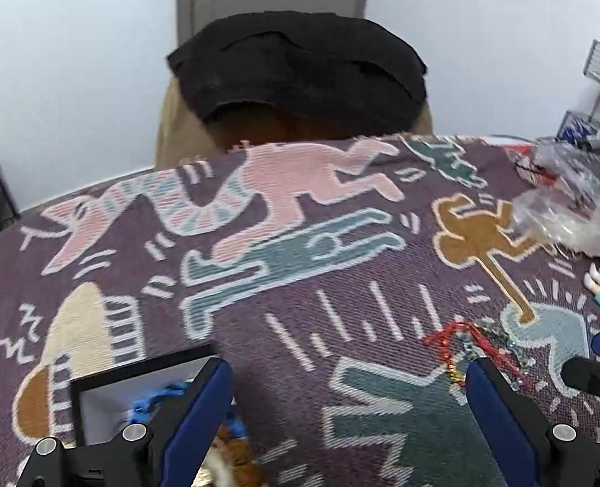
Depth-wise, of the point at x=440, y=265 and the point at x=305, y=34, the nearer is the point at x=440, y=265.
The point at x=292, y=84 lies at roughly 22.1 in from the camera.
The distance between the lens and the point at x=418, y=330 is 10.5 in.
